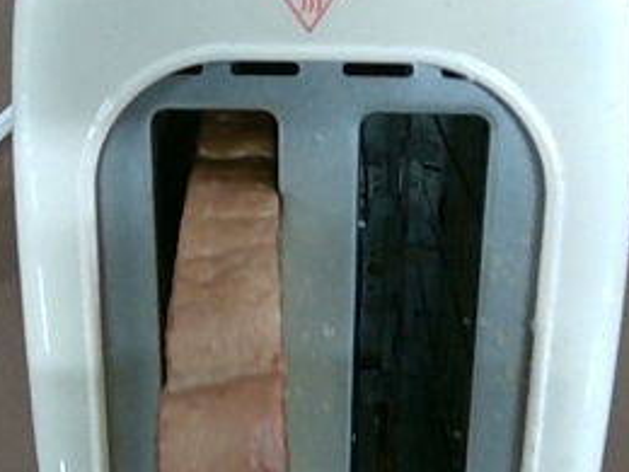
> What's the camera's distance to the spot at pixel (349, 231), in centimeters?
About 19.3 centimeters.
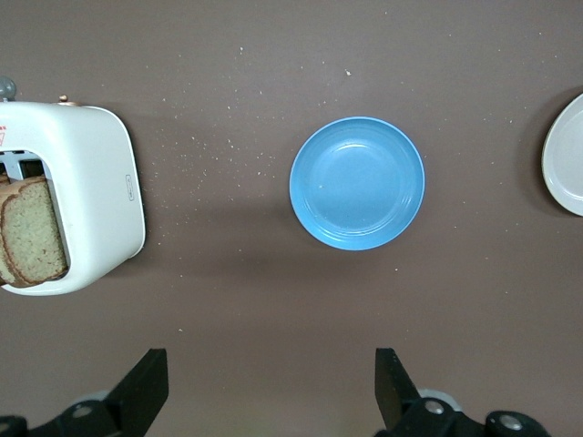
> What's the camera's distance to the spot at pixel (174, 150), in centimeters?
About 53.1 centimeters.
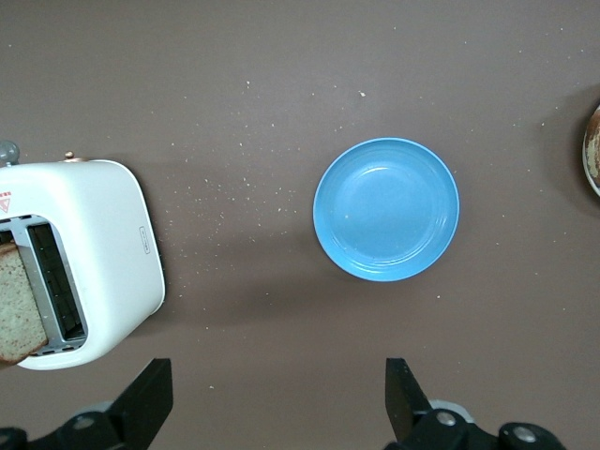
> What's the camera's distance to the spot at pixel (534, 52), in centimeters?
About 47.6 centimeters.
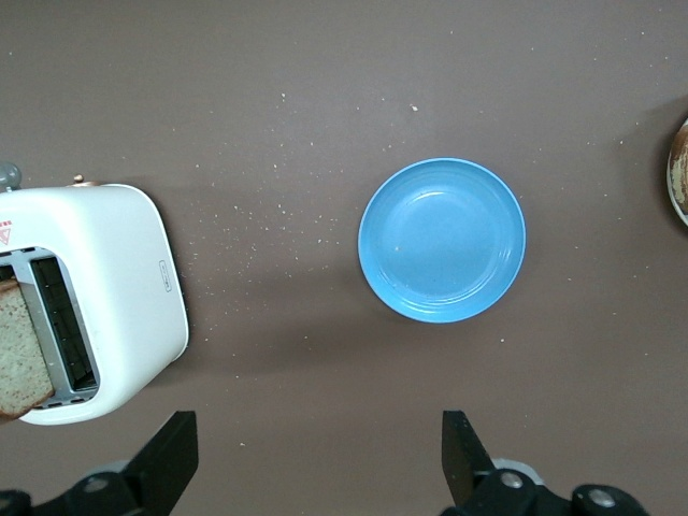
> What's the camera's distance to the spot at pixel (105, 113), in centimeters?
About 49.2 centimeters.
